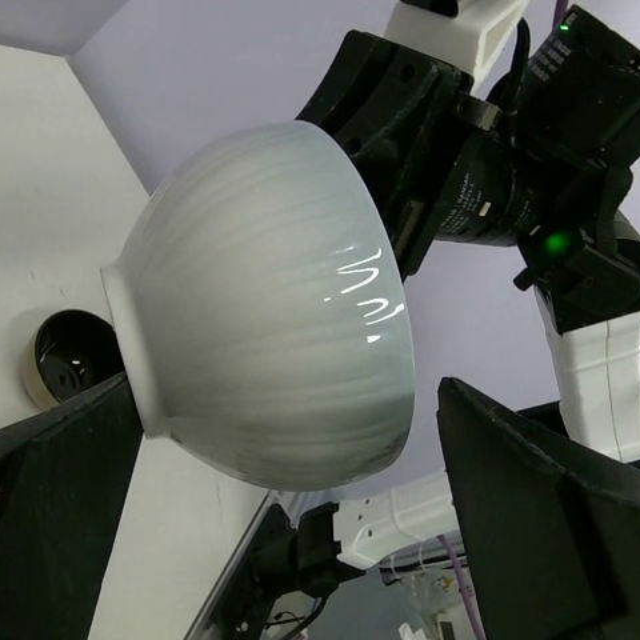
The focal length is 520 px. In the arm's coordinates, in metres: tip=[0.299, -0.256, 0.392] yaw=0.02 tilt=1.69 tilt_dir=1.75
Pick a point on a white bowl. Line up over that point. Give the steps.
White bowl: pixel (263, 322)
Spot straight below the gripper: left of the picture
Error right in the picture ≈ -0.030 m, after correcting for the viewing angle (in raw pixels, the point is right of the landing spot)
Error up in the picture ≈ -0.012 m
Picture right, in the arm's axes = (cos(yaw), sin(yaw)) = (cos(0.02), sin(0.02)) = (1.000, 0.020)
Picture up, in the arm's axes = (-sin(yaw), cos(yaw)) = (-0.020, 1.000)
Move = error right × picture right + error up × picture up = -0.030 × (1.000, 0.020) + (-0.012) × (-0.020, 1.000) = (-0.030, -0.013) m
New position = tip + move = (0.299, -0.256) + (-0.030, -0.013) = (0.269, -0.269) m
Length of the move = √((-0.030)² + (-0.013)²) = 0.033 m
Lined up to begin with (within 0.02 m)? 0.033 ≥ 0.02, so no
